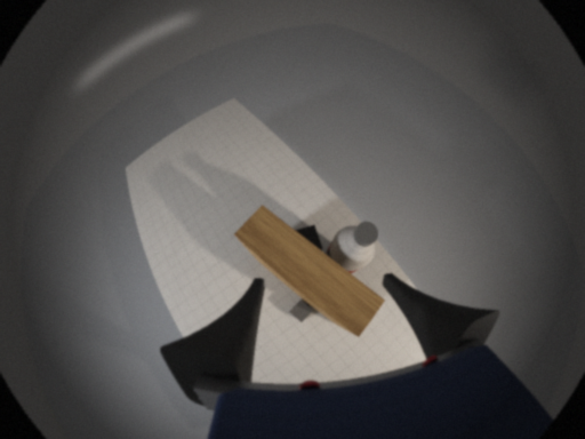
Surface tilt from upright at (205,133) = 90°
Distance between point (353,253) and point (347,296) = 2 inches
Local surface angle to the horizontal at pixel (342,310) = 0°
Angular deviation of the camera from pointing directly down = 23°
